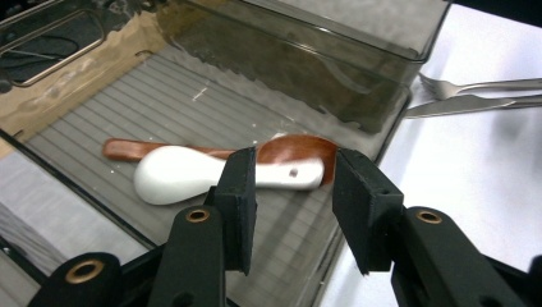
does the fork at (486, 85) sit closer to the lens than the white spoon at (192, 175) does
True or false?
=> False.
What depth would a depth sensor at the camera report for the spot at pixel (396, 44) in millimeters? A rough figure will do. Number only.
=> 321
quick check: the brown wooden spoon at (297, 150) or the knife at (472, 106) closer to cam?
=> brown wooden spoon
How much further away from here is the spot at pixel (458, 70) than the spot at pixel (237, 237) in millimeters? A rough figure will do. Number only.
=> 225
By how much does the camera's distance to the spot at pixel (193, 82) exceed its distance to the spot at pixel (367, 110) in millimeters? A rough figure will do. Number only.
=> 46
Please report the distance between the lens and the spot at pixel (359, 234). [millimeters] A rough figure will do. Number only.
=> 81
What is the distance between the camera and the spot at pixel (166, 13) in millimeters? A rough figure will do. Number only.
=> 263
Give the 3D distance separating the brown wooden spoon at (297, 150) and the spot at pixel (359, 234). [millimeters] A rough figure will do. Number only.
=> 131
